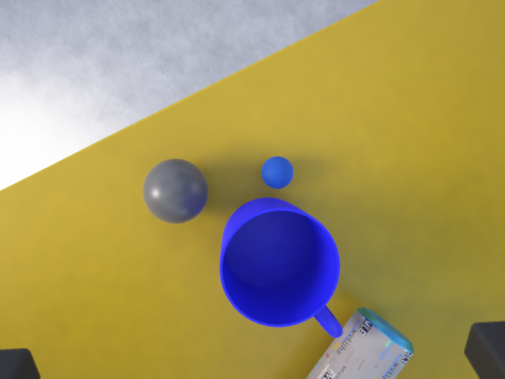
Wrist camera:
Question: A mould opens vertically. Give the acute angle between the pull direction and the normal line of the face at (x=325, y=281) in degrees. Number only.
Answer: 90

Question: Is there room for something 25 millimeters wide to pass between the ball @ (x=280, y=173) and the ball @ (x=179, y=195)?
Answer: yep

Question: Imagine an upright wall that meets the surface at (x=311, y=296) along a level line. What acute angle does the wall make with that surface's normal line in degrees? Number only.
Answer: 90

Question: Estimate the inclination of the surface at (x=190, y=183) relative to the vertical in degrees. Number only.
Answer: 54

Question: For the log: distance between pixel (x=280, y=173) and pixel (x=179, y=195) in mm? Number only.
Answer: 80

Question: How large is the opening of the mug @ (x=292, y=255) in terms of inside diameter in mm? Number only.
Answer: 75

